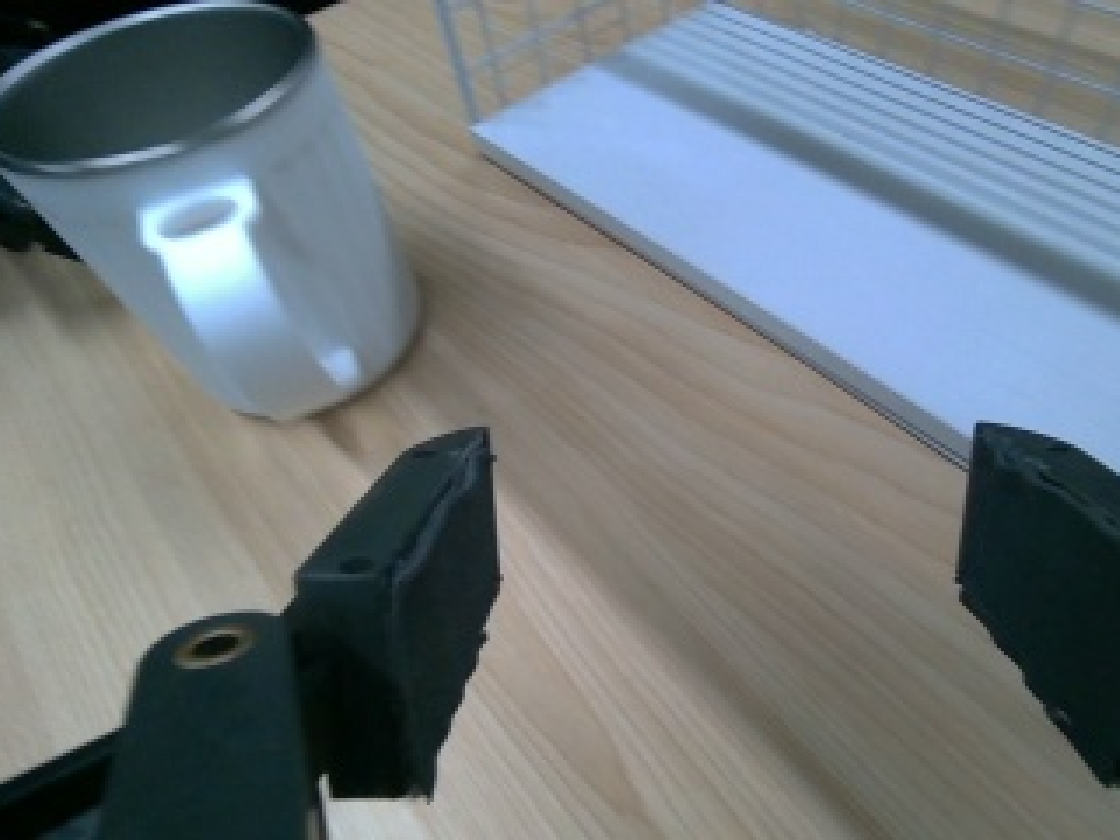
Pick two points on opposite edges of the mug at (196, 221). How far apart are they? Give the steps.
True span ≈ 8.2 cm
Edge pixels: (117, 296), (334, 92)
Apparent span = √((334 - 117)² + (296 - 92)²) = 298 px
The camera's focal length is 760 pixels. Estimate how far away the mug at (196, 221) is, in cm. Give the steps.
Distance from the camera = focal length × true span / apparent span = 760 × 8.2 / 298 = 20.9 cm
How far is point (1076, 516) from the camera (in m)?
0.076
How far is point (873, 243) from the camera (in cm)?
26.4
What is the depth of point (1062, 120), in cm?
31.9
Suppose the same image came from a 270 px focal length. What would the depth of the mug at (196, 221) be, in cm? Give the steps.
Distance from the camera = focal length × true span / apparent span = 270 × 8.2 / 298 = 7.4 cm
